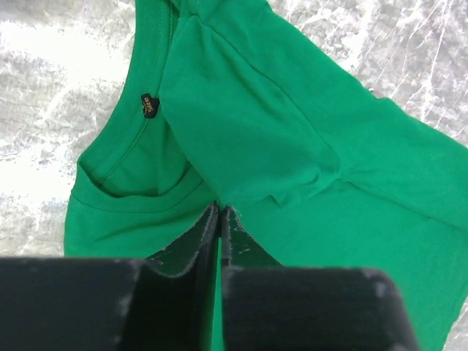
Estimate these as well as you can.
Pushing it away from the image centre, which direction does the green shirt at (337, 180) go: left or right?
right
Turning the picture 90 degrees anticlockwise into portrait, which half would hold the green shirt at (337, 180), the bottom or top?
top
